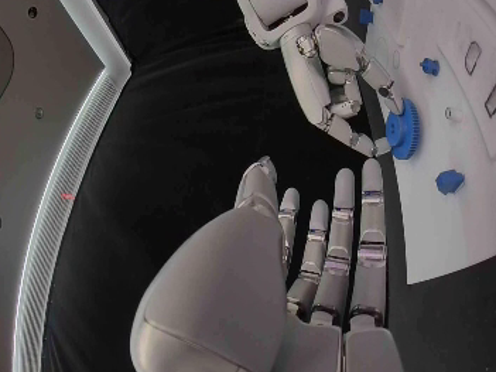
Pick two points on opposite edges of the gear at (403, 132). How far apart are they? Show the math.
Physical size ≈ 5.6 cm
Edges: (403, 103), (403, 159)
Apparent size = 159 − 103 = 56 px
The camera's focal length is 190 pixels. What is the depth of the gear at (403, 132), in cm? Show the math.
Depth = focal length × physical size ÷ apparent size = 190 × 5.6 ÷ 56 = 19.0 cm
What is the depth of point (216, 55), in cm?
104.4
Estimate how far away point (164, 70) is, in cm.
118.4
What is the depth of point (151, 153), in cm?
91.6
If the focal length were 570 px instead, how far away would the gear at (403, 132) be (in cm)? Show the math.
Depth = focal length × physical size ÷ apparent size = 570 × 5.6 ÷ 56 = 57.0 cm
